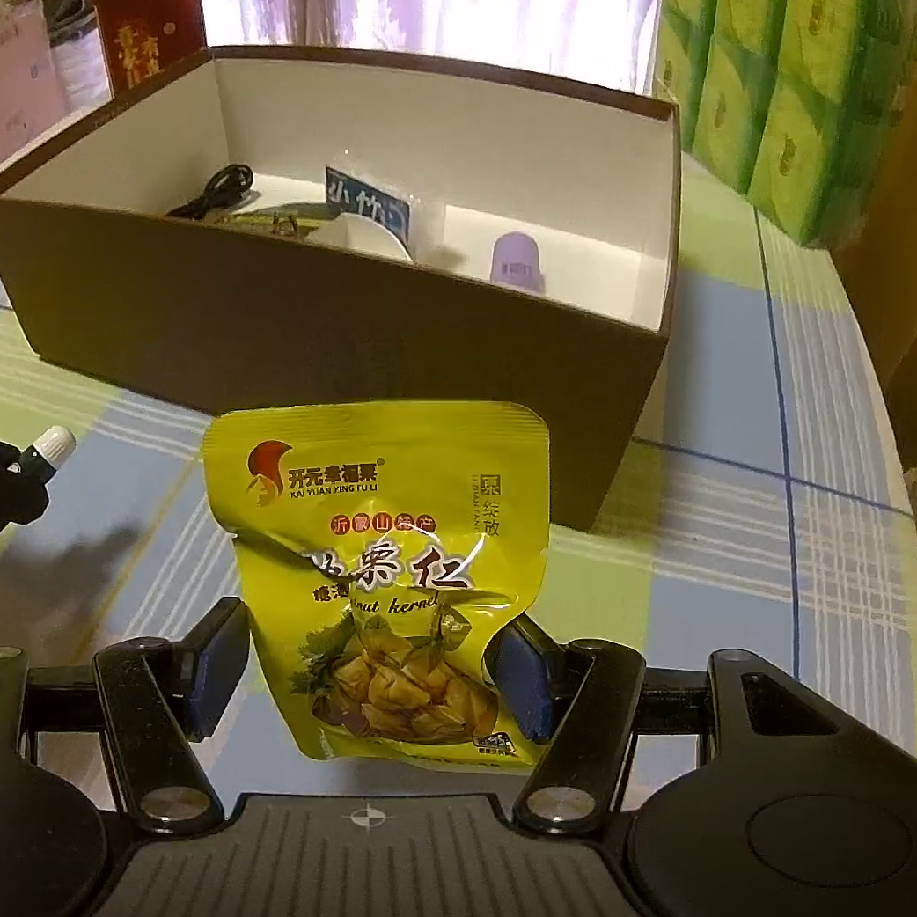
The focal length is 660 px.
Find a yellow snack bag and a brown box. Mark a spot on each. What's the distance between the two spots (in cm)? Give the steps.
Yellow snack bag: pixel (391, 532), depth: about 14.0 cm
Brown box: pixel (209, 318), depth: about 28.4 cm
Gap across the image: about 10.9 cm
Depth gap = 28.4 - 14.0 = 14.4 cm
Straight-line distance = sqrt(gap across the image^2 + depth gap^2) = sqrt(10.9^2 + 14.4^2) = 18.1 cm
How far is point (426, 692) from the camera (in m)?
0.135
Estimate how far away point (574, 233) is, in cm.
43.8
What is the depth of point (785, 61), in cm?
37.6
